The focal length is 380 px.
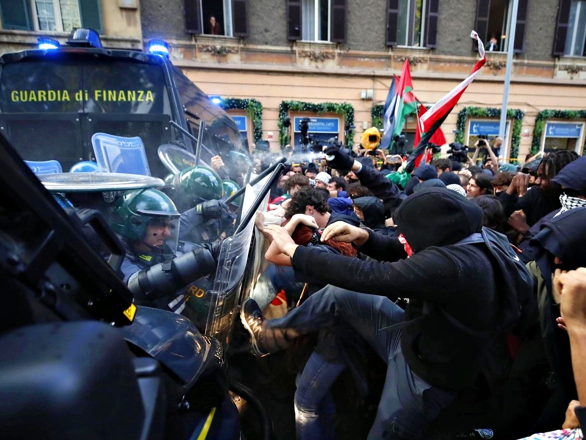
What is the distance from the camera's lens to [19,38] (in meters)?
12.0

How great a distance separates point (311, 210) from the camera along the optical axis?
283 cm

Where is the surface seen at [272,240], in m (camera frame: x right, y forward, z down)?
(-0.10, 1.95, 0.10)

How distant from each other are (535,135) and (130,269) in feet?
55.9

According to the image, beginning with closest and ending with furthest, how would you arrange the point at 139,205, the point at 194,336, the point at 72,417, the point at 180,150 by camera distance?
the point at 72,417 < the point at 194,336 < the point at 139,205 < the point at 180,150

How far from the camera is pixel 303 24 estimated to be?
1397 cm

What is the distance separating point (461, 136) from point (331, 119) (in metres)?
5.24

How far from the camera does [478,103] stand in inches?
565

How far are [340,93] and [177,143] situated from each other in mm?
11244

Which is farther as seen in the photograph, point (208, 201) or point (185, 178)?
point (185, 178)

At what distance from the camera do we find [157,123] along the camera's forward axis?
4102 mm

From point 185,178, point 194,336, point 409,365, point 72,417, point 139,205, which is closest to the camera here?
point 72,417

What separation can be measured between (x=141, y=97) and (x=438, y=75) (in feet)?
42.9

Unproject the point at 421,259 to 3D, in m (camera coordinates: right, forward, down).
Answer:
(0.50, 1.44, 0.16)

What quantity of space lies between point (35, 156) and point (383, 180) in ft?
11.7

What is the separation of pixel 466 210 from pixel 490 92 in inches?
605

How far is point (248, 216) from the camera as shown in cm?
174

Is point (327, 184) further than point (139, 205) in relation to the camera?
Yes

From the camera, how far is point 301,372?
2283mm

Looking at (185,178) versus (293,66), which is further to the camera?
(293,66)

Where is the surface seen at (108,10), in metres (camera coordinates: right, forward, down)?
(-5.79, 12.37, -6.63)

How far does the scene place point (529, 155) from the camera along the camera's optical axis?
1294 centimetres

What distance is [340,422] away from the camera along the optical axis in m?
2.50
